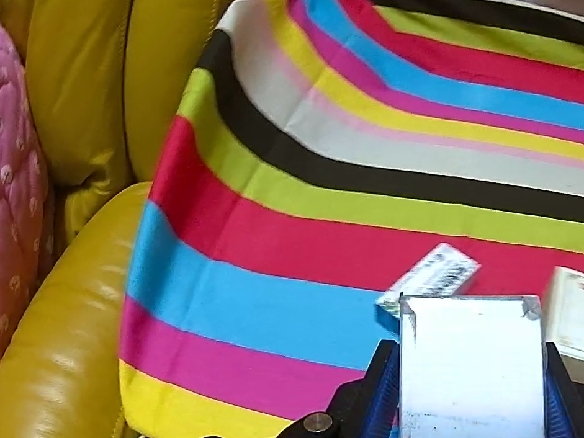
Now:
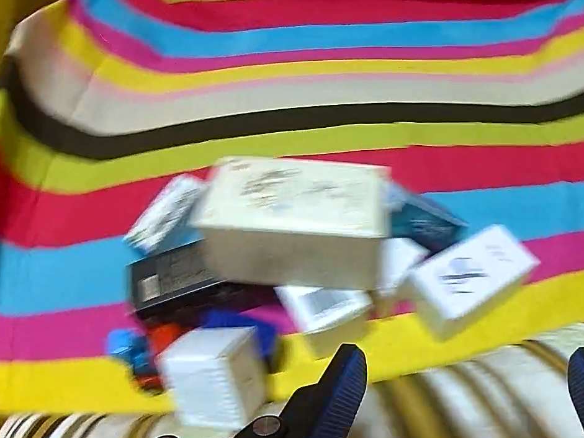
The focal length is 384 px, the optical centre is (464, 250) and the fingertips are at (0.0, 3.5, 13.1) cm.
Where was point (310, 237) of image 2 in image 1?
out of view
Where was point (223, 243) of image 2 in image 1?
[578, 372]
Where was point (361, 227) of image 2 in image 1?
out of view
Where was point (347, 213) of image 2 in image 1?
out of view
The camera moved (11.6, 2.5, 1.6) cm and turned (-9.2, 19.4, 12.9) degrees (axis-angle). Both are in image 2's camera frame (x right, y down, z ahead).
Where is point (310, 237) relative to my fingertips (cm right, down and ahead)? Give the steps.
Same point in image 1: out of view, so can't triangulate
Estimated depth ≈ 16.8 cm
Right of the camera ≈ -7.1 cm
Down from the camera ≈ -0.6 cm
From the fingertips = (right, down, depth) − fingertips = (-7.1, -0.6, 16.8) − (0.0, 3.5, 13.1) = (-7.1, -4.1, 3.7) cm
Between the fingers? no
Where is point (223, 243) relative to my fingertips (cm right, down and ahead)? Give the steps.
Same point in image 1: (578, 372)
Lens distortion: too large to triangulate
Estimated depth ≈ 16.3 cm
Right of the camera ≈ -11.9 cm
Down from the camera ≈ -0.3 cm
From the fingertips = (right, down, depth) − fingertips = (-11.9, -0.3, 16.3) − (0.0, 3.5, 13.1) = (-11.9, -3.8, 3.2) cm
Between the fingers? no
